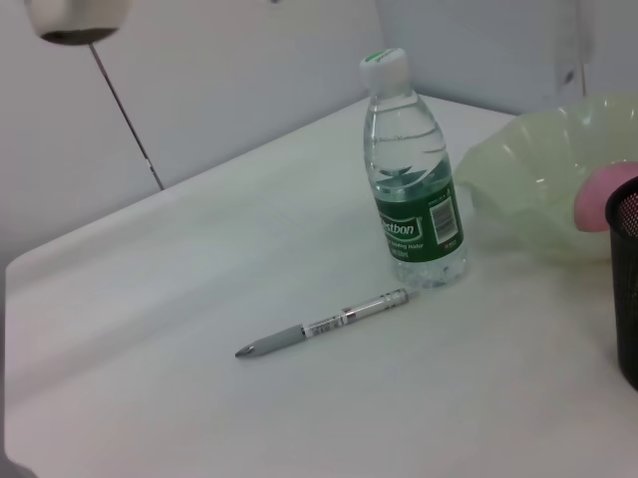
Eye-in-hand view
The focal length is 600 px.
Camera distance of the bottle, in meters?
0.418 meters
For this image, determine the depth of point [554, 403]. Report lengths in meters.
0.345 meters
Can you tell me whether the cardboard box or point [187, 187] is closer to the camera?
not in the image
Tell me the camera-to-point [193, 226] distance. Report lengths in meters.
0.701 meters
